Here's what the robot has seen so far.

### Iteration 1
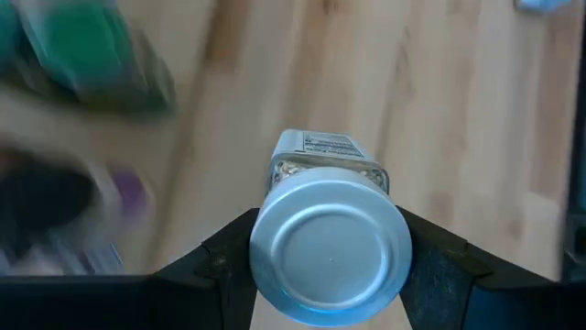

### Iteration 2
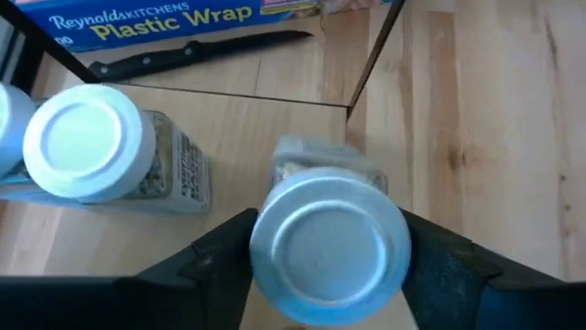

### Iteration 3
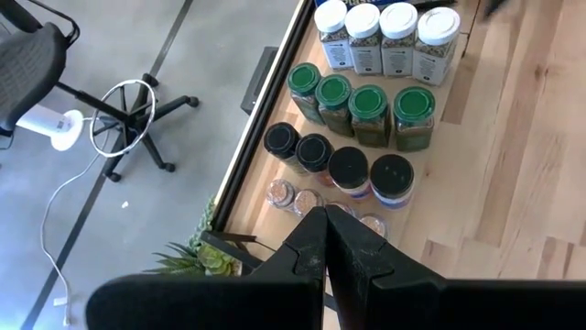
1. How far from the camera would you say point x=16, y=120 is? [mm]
Looks like 1129 mm.
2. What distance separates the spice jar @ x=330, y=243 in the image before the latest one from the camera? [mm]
Roughly 80 mm from the viewpoint.
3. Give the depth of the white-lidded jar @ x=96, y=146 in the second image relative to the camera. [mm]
Roughly 109 mm from the viewpoint.
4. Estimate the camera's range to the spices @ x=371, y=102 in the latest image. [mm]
Around 343 mm.
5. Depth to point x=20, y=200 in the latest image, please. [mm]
Maybe 2023 mm.
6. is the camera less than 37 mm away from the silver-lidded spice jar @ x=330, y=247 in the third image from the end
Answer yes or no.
No
